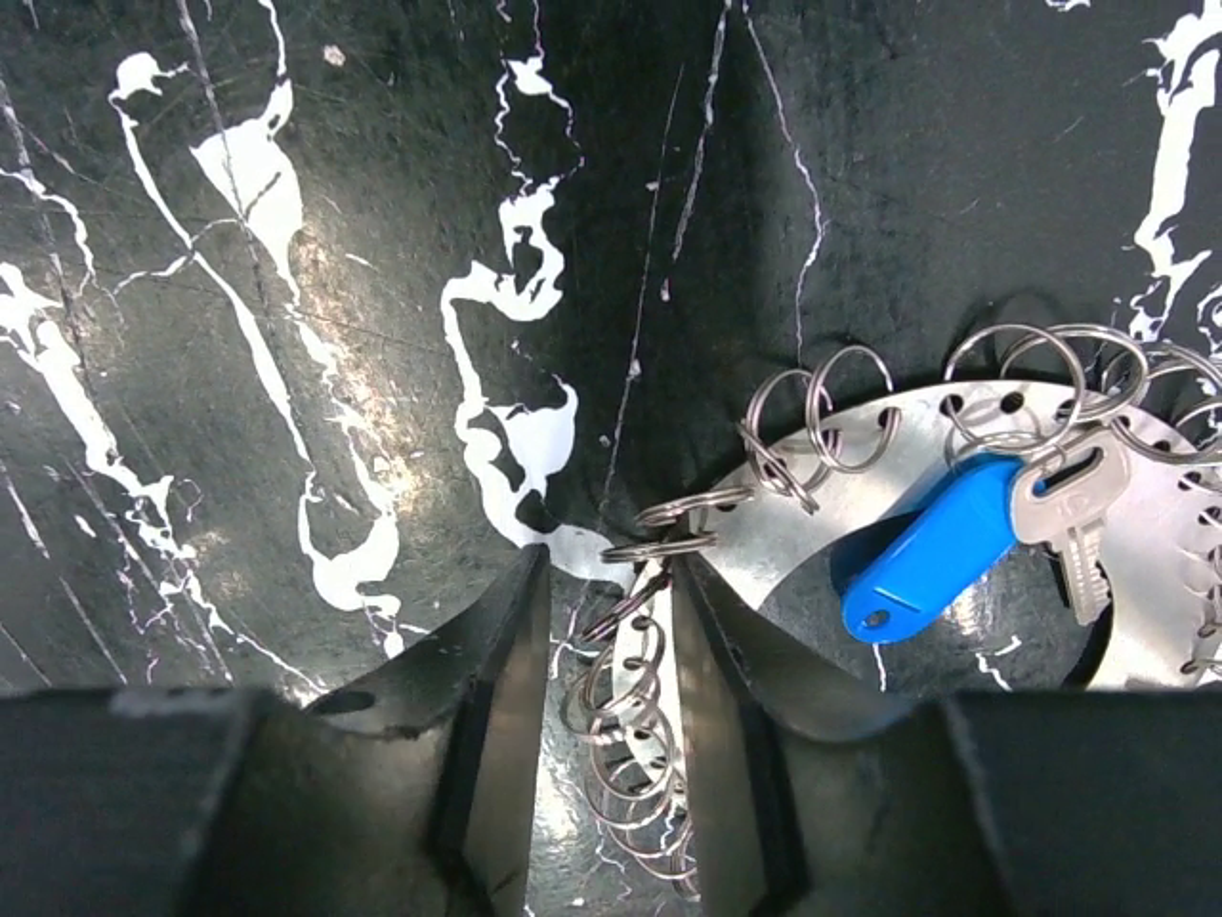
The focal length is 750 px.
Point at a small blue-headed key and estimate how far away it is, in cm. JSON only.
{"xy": [961, 535], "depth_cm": 14.6}
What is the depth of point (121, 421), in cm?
13.3
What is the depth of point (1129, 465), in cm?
14.7
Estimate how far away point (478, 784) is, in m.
0.069
